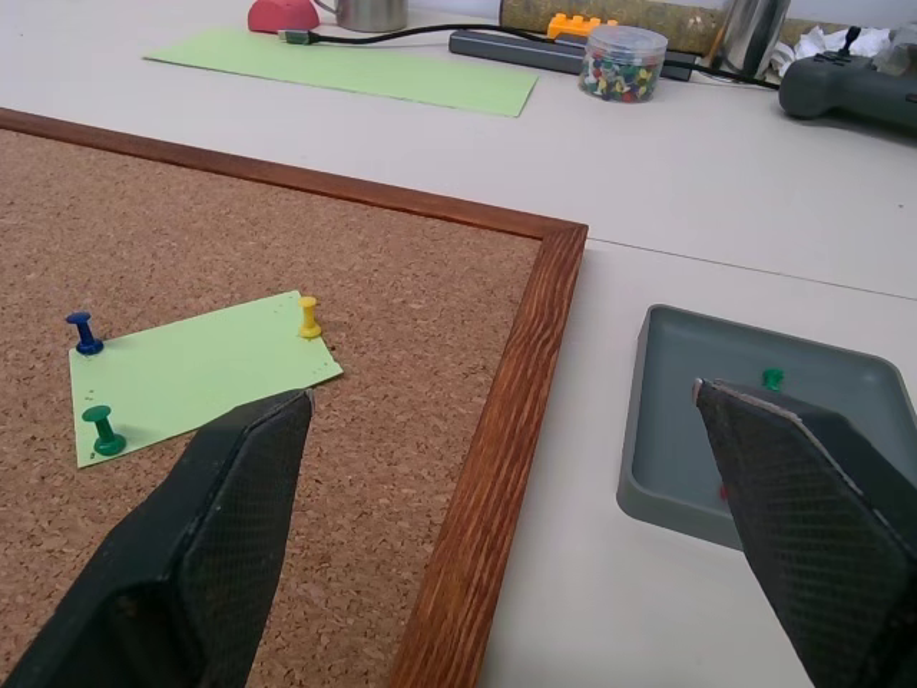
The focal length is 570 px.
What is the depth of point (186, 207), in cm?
25.2
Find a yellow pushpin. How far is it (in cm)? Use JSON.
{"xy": [310, 330], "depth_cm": 19.4}
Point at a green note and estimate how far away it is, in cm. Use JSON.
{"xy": [370, 70], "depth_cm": 45.6}
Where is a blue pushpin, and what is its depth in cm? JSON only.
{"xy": [90, 344], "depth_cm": 18.2}
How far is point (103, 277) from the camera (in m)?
0.212
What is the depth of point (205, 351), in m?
0.186
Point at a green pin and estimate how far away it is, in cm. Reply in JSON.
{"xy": [109, 443], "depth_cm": 15.6}
